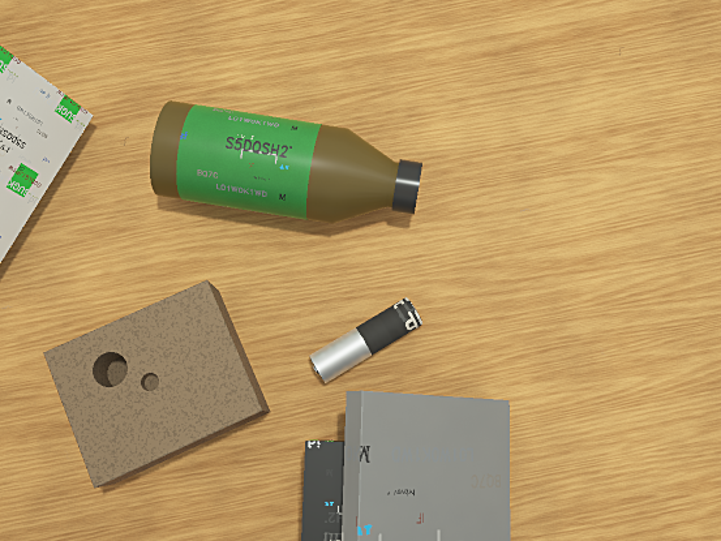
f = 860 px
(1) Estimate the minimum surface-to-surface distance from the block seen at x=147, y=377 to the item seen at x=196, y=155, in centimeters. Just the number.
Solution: 4.5
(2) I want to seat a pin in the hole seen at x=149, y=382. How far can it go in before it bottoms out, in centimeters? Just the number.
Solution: 0.8
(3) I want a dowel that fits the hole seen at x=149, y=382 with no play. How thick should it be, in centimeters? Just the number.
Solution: 1.0
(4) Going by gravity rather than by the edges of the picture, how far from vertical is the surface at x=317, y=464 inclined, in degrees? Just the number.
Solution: 90
